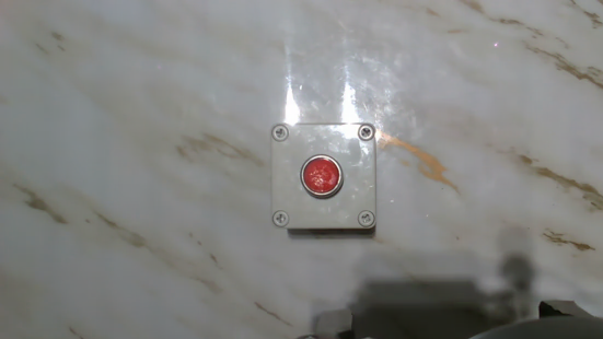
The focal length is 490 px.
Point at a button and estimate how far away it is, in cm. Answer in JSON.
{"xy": [321, 174], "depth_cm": 33.6}
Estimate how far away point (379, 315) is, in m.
0.429
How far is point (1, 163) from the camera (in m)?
0.427
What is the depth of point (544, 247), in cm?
42.8
